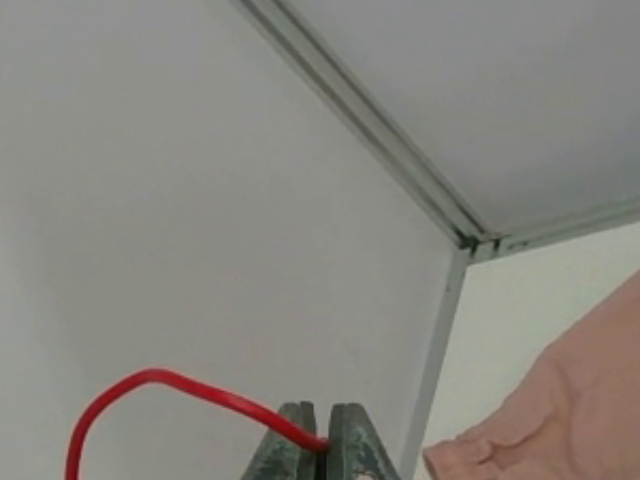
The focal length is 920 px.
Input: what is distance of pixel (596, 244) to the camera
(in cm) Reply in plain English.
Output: The camera is separated from pixel (596, 244) by 84.6 cm.
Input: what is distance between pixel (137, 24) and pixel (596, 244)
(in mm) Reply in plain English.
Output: Straight-line distance, pixel (137, 24) to pixel (596, 244): 447 mm.
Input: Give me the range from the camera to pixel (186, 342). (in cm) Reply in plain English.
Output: Relative to the camera, pixel (186, 342) sits at a depth of 70.8 cm.
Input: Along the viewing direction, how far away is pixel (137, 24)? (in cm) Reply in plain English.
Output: The z-distance from the camera to pixel (137, 24) is 75.5 cm.
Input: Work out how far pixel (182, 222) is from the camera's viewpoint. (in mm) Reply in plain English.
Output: Seen from the camera, pixel (182, 222) lies at a depth of 737 mm.
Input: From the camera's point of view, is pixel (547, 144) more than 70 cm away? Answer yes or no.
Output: yes
